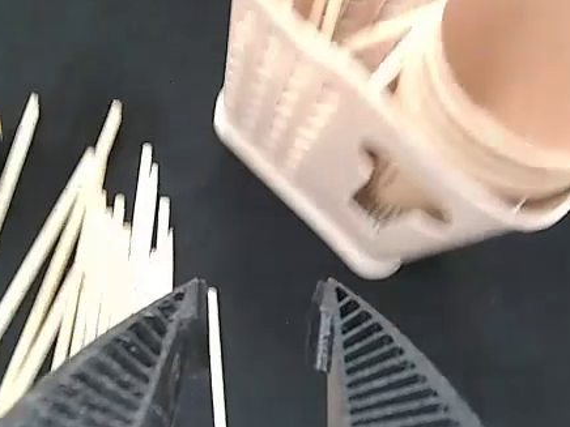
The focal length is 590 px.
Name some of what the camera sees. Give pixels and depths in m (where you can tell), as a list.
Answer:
- paper cup (548, 52)
- loose chopsticks (98, 263): 0.322 m
- black table (568, 328): 0.359 m
- beige basket (306, 145)

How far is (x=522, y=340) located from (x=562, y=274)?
0.153ft

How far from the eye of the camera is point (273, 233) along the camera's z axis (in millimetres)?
339

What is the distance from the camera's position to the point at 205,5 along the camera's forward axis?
353mm

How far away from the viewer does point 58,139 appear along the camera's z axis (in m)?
0.327

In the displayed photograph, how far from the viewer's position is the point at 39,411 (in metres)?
0.088

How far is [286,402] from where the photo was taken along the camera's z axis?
12.86 inches

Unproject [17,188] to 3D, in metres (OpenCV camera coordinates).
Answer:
(-0.148, -0.014, 0.321)

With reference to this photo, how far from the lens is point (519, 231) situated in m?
0.363

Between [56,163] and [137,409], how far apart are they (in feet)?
0.864

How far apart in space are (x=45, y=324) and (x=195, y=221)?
0.098 metres

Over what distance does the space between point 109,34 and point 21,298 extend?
158 millimetres

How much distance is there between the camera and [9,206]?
0.319m

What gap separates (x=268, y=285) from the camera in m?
0.334

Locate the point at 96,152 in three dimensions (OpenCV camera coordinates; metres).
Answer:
(-0.107, -0.035, 0.329)
